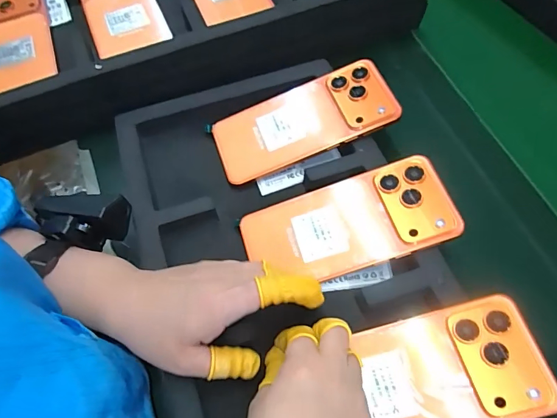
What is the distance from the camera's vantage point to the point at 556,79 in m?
0.518

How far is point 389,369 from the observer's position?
0.266m

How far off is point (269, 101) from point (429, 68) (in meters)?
0.190

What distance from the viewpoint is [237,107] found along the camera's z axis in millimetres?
397

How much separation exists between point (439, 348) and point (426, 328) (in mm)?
15

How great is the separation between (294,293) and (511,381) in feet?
0.480

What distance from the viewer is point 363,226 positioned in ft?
1.044

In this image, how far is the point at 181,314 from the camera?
24.4 cm

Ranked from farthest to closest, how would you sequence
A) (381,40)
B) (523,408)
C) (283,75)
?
1. (381,40)
2. (283,75)
3. (523,408)

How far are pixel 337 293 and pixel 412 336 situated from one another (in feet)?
0.220

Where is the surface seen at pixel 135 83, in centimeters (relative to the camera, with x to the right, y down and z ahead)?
(-14.0, -12.1, 39.1)

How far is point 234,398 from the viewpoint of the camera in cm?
28.3

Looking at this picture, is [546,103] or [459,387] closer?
[459,387]

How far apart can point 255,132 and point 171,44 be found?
0.119 m

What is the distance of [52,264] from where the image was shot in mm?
272

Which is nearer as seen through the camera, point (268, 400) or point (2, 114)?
point (268, 400)

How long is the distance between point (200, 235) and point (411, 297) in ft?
0.596

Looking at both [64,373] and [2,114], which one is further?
[2,114]

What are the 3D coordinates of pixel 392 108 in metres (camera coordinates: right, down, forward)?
(0.099, -0.086, 0.360)

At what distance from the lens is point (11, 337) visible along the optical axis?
18.4 cm

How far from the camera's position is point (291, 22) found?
15.94 inches

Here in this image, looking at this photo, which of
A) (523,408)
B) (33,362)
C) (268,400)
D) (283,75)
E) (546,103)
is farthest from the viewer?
(546,103)

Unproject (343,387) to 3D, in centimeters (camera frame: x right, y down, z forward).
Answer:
(3.7, 10.4, 22.9)
